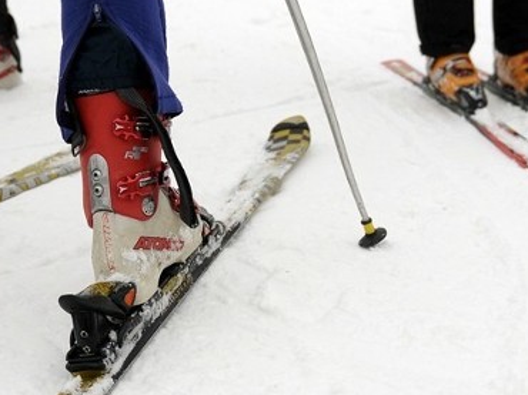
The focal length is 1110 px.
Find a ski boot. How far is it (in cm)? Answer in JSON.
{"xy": [126, 221], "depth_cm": 166.0}
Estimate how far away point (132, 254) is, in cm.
165.7
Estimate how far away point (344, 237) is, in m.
1.944
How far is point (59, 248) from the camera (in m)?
1.988
